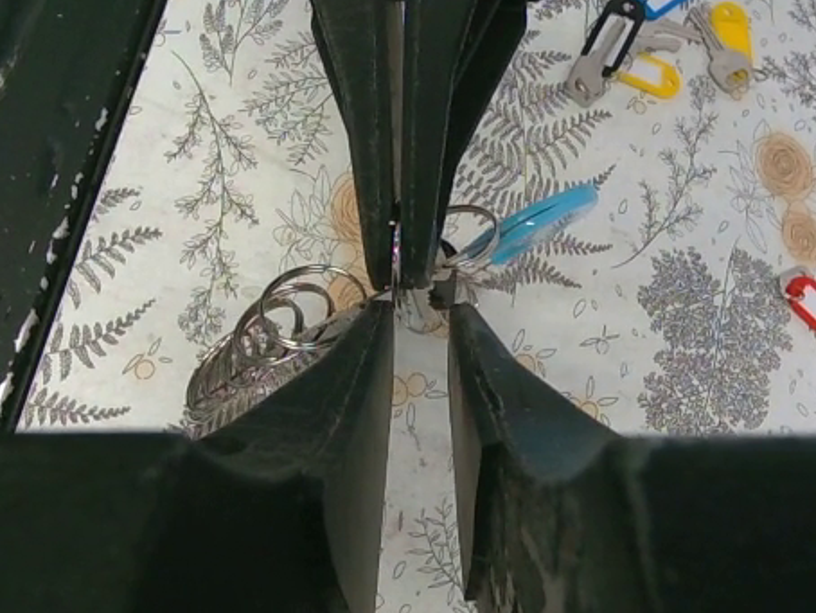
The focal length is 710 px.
If arms enter from the left and right edges of the photo and the nearer arm always does the grasp, should the left arm take the yellow tag near <730, 22>? -> no
A scanner reads this picture one horizontal line at a time, beginning with the bottom line. Which of the red-tagged key near <806, 295> or the yellow tag near <730, 22> does it reach first? -> the red-tagged key
